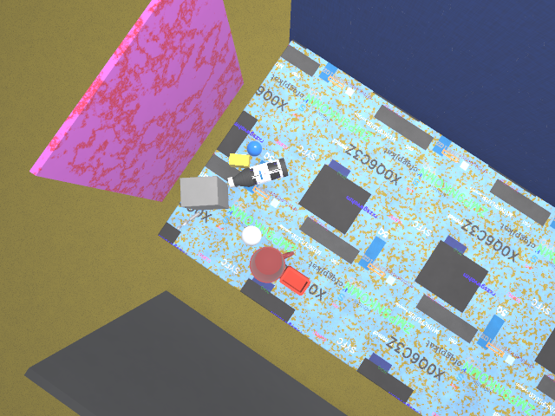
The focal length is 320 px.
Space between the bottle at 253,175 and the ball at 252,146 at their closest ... 2.8 centimeters
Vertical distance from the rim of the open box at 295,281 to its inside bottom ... 2.7 centimeters
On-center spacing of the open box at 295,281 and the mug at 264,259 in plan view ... 9.0 centimeters
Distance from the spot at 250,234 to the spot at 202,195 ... 17.7 centimeters
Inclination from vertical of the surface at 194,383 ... 0°
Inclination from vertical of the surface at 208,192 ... 90°
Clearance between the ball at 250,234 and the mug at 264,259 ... 1.5 centimeters
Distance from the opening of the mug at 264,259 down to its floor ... 8.5 centimeters
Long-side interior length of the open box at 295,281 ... 6.2 centimeters
